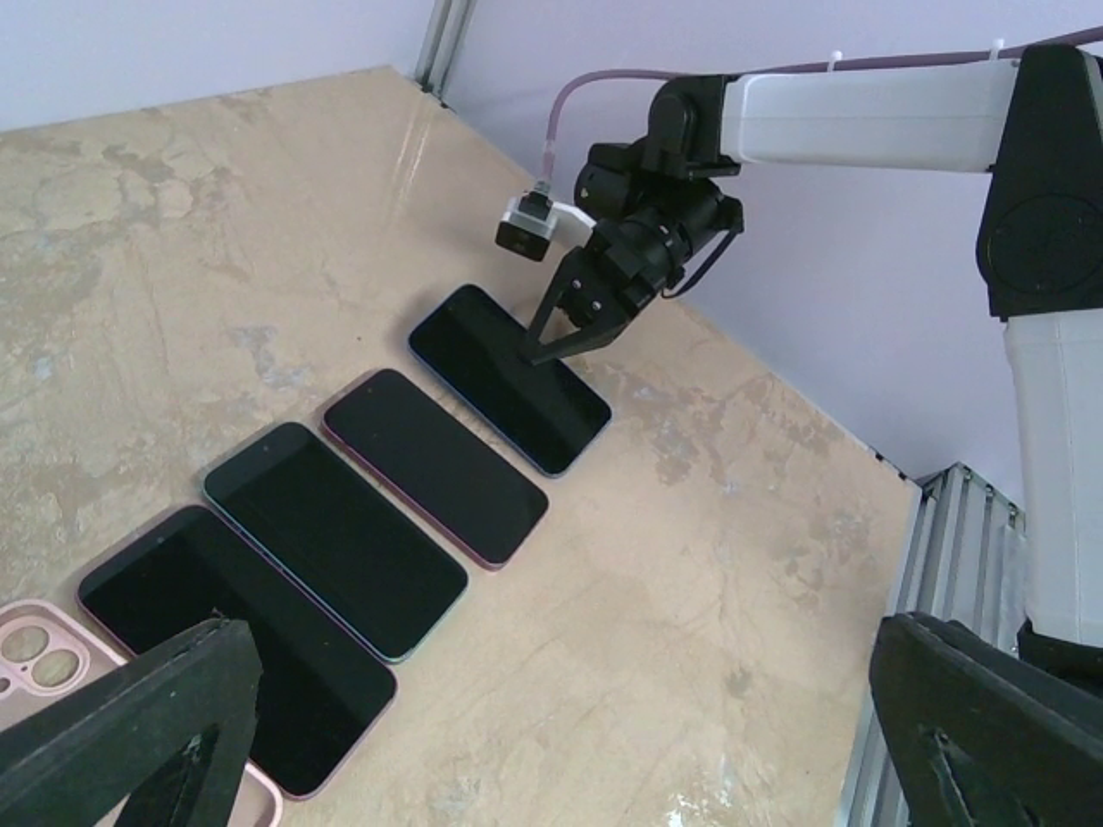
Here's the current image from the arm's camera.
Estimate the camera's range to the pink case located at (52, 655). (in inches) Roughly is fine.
Somewhere near 11 in.
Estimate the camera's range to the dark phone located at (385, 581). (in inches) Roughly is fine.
Somewhere near 14 in.
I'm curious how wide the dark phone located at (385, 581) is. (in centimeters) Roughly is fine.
About 7 cm, judging by the image.
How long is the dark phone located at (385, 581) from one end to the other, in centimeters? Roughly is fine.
Around 14 cm long.
